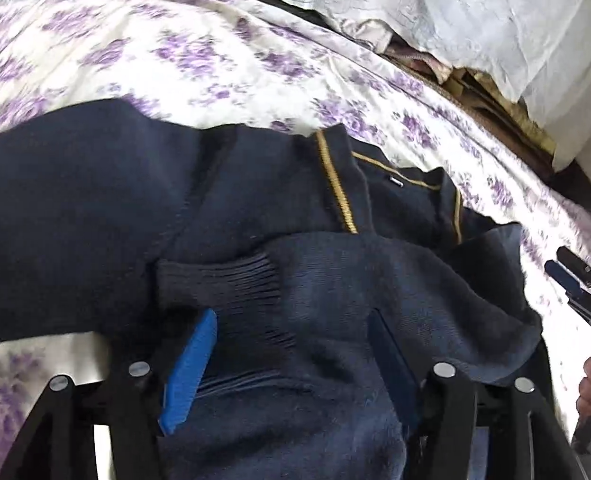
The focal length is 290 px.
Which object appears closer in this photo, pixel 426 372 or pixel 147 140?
pixel 426 372

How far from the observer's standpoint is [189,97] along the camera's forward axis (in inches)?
7.40

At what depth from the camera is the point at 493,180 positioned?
314mm

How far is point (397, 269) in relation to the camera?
159mm

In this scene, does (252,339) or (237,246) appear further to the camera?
(237,246)

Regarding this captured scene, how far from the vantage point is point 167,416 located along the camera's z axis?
0.194ft

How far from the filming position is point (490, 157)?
0.327m

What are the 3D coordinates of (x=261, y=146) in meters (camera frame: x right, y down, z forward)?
(-0.021, -0.059, 0.176)

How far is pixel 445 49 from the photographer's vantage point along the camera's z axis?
38.1cm

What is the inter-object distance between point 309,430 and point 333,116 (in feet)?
0.801

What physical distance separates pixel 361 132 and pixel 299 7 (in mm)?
295

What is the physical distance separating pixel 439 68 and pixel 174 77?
47.9 centimetres

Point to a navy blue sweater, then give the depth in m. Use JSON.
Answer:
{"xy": [59, 232], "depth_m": 0.089}

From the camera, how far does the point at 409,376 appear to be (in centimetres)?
7.3

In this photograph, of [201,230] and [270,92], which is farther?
[270,92]

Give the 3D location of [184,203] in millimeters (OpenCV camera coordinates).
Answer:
(-52, -17, 129)

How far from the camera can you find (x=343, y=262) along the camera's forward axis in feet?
0.492

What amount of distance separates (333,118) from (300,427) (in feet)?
0.791
